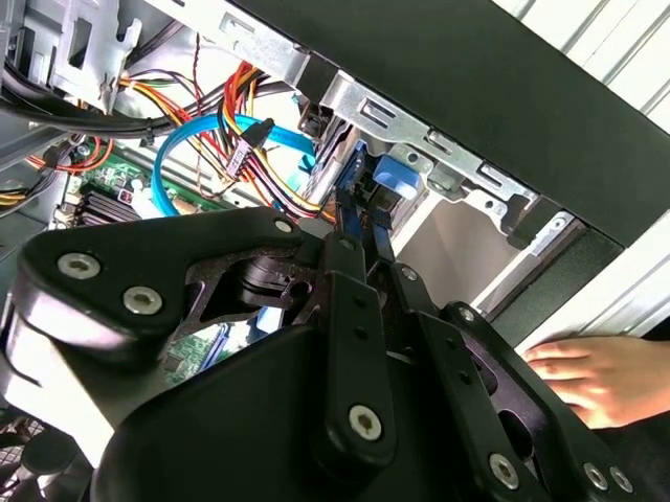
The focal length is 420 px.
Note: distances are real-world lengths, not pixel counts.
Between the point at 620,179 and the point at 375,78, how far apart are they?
0.288 ft

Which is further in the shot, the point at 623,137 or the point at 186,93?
the point at 186,93

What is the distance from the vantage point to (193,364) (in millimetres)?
407

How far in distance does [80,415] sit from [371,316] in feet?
0.181

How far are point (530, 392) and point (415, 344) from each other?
0.029 m

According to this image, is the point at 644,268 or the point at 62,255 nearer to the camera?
the point at 62,255

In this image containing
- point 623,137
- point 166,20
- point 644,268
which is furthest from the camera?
point 644,268

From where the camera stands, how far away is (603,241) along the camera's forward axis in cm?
14.7

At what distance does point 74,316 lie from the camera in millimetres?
63

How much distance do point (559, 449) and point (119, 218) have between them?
0.322m

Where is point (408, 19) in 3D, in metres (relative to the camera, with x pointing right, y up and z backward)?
(0.021, 0.064, -0.114)

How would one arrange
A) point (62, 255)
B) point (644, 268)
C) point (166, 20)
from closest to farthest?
1. point (62, 255)
2. point (166, 20)
3. point (644, 268)

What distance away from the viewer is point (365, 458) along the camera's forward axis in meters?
0.058

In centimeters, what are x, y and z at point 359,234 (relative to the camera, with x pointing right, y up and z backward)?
(0.8, 0.4, -13.3)

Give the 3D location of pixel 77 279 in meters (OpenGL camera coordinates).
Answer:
(-0.041, -0.005, -0.066)

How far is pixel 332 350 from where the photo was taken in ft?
0.243

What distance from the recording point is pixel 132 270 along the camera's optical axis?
0.073 meters

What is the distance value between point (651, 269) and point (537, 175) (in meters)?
0.309

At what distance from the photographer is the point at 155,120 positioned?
0.243m

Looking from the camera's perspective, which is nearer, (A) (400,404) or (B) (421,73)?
(A) (400,404)

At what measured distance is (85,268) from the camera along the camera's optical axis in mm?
69

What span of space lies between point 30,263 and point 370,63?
0.098 meters

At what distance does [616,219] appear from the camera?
0.143 metres
